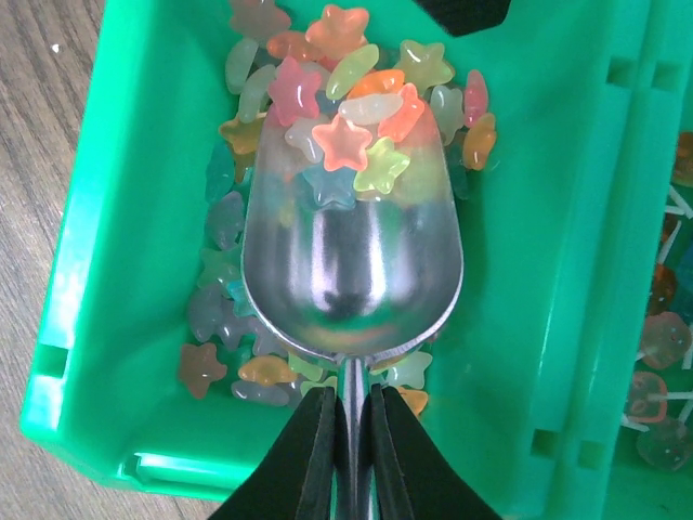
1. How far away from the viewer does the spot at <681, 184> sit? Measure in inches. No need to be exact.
7 in
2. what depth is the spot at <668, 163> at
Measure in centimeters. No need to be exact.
10 cm
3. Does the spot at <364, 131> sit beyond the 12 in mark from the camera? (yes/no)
No
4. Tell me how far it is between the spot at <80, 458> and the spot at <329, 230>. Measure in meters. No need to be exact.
0.08 m
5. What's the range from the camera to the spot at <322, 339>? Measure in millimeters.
103 mm
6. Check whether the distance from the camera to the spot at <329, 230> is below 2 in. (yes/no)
No
